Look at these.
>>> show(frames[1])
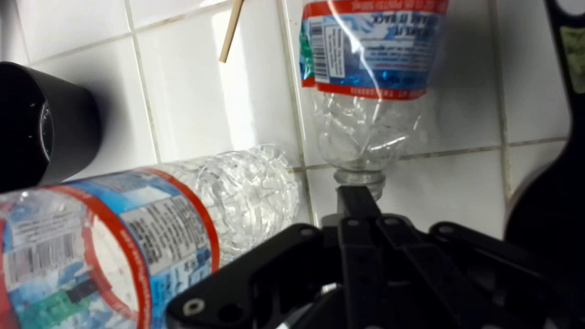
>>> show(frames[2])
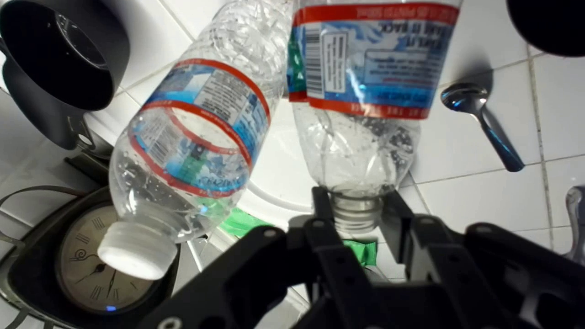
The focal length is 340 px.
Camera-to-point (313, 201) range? 15.0 cm
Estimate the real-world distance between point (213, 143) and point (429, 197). 28.6 cm
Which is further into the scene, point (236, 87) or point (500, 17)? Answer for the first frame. Point (236, 87)
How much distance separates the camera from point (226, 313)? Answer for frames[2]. 8.5 cm
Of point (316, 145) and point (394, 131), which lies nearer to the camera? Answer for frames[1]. Point (394, 131)
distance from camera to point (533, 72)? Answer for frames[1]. 16.9 cm
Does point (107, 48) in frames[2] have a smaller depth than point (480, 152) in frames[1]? Nope
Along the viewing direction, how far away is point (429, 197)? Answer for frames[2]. 36.6 cm
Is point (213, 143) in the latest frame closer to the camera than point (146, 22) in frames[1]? Yep
